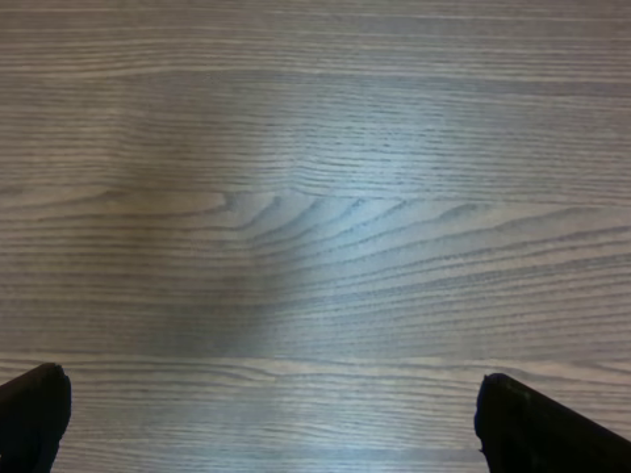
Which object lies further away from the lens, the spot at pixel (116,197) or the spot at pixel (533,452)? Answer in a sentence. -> The spot at pixel (116,197) is deeper.
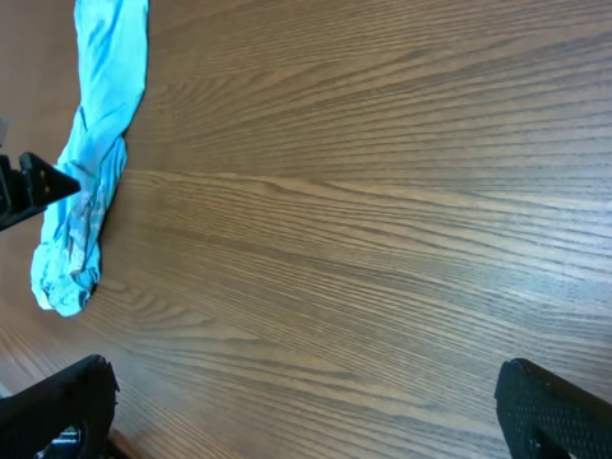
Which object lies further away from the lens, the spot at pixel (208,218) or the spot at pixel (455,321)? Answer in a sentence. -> The spot at pixel (208,218) is deeper.
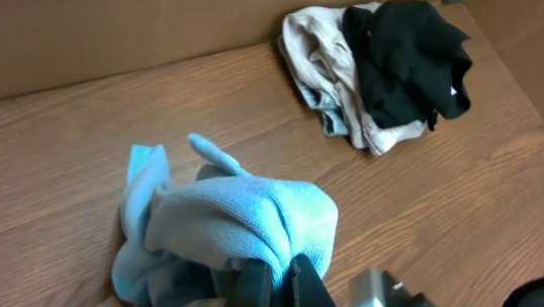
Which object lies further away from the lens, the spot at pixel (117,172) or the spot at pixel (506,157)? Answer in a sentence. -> The spot at pixel (506,157) is deeper.
